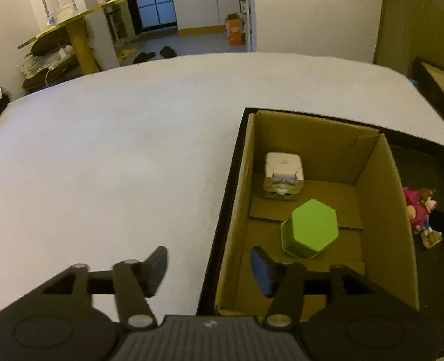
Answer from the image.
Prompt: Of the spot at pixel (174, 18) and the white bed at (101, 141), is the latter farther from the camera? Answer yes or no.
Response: No

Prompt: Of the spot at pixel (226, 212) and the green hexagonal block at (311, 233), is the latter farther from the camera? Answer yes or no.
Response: No

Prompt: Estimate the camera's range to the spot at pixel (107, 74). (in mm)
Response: ~652 mm

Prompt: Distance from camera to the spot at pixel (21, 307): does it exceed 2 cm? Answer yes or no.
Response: Yes

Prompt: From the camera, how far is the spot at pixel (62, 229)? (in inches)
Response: ~11.3 in

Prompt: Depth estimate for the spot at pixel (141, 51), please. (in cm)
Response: ~211.5 cm

